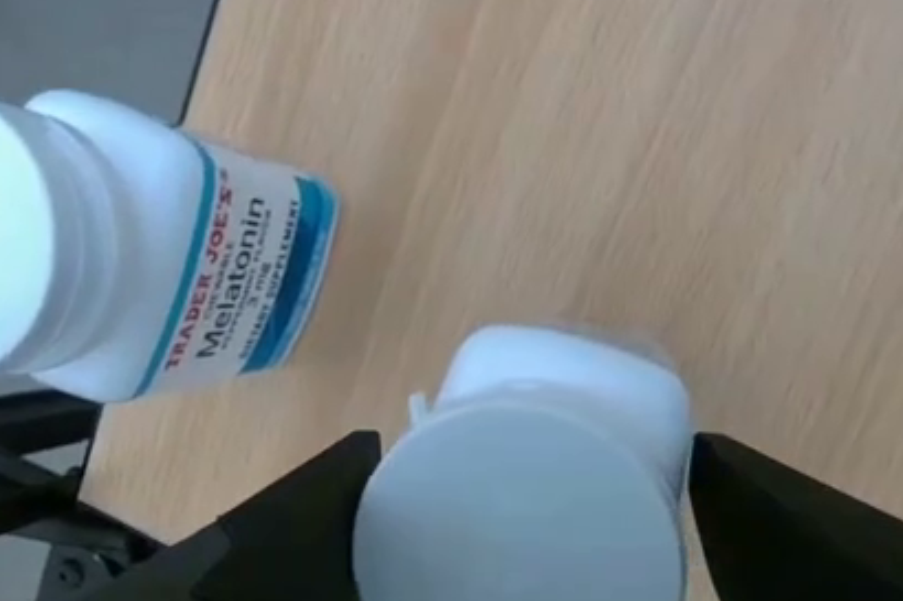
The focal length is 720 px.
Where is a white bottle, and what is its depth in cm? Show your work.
Location: (523, 553)
Edges: (363, 494), (685, 558)
Apparent size = sqrt((685 - 363)**2 + (558 - 494)**2) = 328 px
True size ~ 3.7 cm
Depth = focal length * true size / apparent size = 720 * 3.7 / 328 = 8.1 cm
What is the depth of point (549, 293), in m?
0.159
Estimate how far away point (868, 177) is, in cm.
14.2
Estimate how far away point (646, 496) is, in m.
0.078
